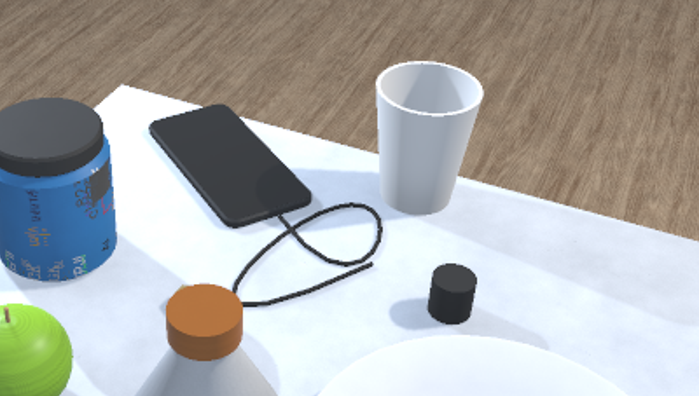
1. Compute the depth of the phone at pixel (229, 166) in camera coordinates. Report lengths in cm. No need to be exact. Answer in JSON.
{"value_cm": 82}
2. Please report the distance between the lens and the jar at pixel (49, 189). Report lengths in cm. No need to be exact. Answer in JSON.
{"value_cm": 65}
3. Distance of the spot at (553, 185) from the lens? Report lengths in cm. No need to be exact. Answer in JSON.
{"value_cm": 245}
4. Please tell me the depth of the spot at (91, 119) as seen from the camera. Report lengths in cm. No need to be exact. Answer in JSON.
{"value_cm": 68}
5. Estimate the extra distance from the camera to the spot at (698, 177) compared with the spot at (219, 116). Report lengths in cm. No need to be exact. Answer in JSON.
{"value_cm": 164}
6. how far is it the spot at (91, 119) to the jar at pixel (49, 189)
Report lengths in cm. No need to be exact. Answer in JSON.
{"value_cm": 6}
